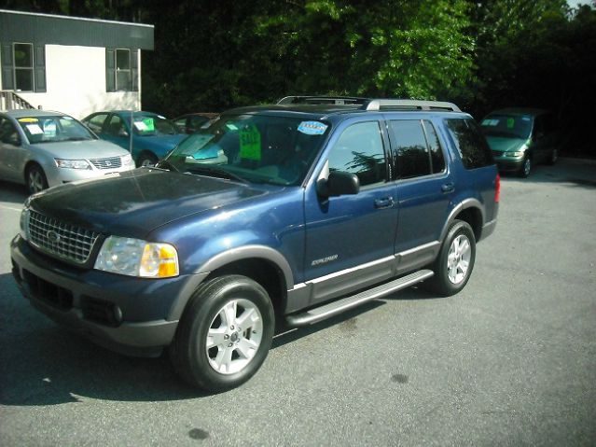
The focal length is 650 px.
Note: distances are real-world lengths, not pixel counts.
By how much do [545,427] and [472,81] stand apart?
17996 millimetres

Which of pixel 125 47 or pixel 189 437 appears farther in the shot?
pixel 125 47

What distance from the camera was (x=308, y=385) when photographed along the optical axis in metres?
4.32

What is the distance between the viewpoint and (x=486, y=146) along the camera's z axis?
22.6 ft

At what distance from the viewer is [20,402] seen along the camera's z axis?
12.7ft

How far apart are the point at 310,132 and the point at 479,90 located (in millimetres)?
19068

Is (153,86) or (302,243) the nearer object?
(302,243)

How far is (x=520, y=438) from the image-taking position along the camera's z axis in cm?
379

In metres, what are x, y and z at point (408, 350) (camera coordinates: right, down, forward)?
(0.84, 0.97, 5.02)

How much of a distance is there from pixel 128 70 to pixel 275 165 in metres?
20.5

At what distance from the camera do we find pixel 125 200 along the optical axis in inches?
168

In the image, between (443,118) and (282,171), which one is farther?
(443,118)

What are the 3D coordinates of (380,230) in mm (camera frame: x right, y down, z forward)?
(656, 60, 5230)

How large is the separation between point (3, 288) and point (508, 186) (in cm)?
1174

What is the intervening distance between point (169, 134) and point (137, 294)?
10.6 m

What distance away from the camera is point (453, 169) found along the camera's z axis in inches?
242

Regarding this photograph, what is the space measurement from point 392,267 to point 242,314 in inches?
66.9

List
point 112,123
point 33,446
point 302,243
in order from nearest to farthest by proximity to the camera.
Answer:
point 33,446 → point 302,243 → point 112,123

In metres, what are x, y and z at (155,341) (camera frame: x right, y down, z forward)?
(-0.83, 0.68, 3.81)

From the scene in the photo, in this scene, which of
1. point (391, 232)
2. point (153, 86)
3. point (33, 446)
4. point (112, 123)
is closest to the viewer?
point (33, 446)

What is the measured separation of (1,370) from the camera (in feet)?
14.1

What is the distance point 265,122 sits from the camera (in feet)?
17.1

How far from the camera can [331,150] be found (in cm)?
487
